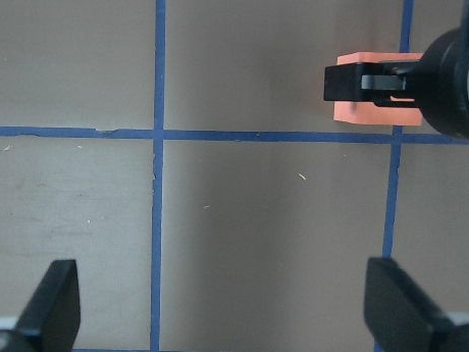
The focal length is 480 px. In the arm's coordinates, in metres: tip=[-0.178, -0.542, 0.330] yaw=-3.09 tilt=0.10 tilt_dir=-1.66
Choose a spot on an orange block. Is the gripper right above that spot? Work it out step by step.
Orange block: pixel (358, 113)
Spot straight below the gripper: (201, 157)
Error right in the image ≈ 0.134 m
Error up in the image ≈ 0.043 m
Image right, in the arm's axes = (cos(yaw), sin(yaw)) = (cos(-3.09), sin(-3.09)) = (-0.999, -0.052)
Image up, in the arm's axes = (-sin(yaw), cos(yaw)) = (0.052, -0.999)
Move = error right × image right + error up × image up = 0.134 × (-0.999, -0.052) + 0.043 × (0.052, -0.999) = (-0.132, -0.050) m
Goal = tip + move = (-0.178, -0.542) + (-0.132, -0.050) = (-0.310, -0.592) m
Distance to move = √((-0.132)² + (-0.050)²) = 0.141 m
Lined up (within 0.02 m)? 0.141 ≥ 0.02, so no
